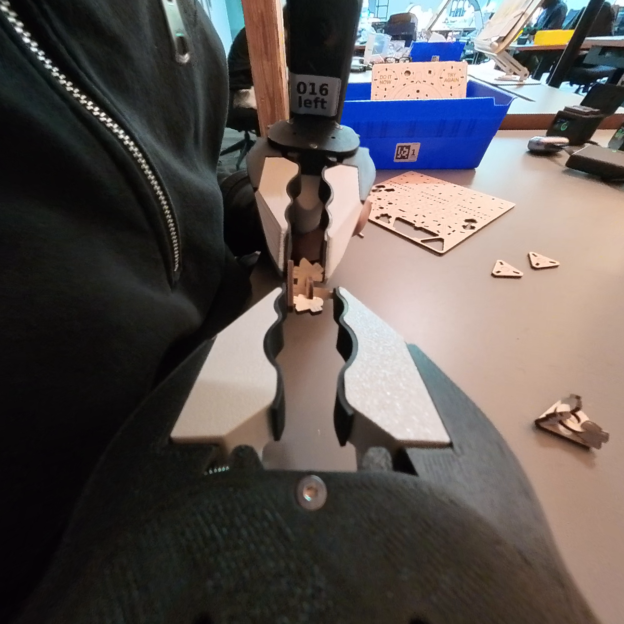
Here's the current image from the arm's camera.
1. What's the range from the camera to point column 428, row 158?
46.7 centimetres
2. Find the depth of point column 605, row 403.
18.0 centimetres
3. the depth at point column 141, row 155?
12.7 centimetres
